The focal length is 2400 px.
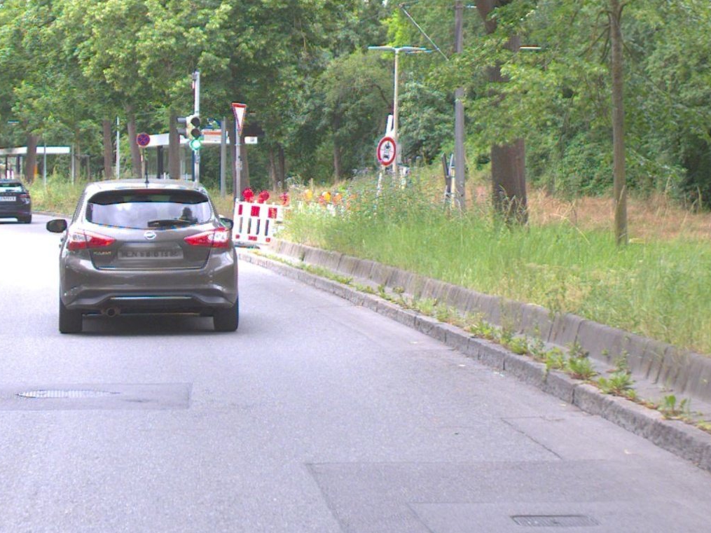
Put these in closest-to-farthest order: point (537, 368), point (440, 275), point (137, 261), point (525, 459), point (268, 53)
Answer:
point (525, 459), point (537, 368), point (137, 261), point (440, 275), point (268, 53)

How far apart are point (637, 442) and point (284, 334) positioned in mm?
10057

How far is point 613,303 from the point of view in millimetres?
18809

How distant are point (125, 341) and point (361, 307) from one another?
5769 millimetres

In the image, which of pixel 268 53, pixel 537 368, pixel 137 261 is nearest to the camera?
pixel 537 368

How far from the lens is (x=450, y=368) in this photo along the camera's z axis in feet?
64.2

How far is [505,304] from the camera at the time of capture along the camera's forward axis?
22.7 metres

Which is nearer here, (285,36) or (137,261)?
(137,261)

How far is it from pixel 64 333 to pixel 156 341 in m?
1.61

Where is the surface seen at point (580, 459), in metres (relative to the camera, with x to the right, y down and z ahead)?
(1.23, 1.05, 13.29)

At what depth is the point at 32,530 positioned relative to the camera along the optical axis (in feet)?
34.0

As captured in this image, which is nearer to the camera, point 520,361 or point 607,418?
point 607,418

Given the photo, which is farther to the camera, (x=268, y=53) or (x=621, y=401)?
(x=268, y=53)

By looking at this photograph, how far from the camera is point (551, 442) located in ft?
46.1

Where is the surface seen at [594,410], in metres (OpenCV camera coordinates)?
(1.58, 0.94, 16.01)

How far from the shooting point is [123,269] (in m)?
22.4

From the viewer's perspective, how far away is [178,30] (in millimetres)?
61544

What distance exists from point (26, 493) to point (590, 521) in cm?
273

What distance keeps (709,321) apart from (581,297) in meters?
4.75

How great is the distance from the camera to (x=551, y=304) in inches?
827

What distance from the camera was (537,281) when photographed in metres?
21.8

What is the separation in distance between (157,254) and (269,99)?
44020mm

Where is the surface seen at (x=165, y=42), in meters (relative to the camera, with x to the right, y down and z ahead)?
(-4.89, -5.75, 61.70)
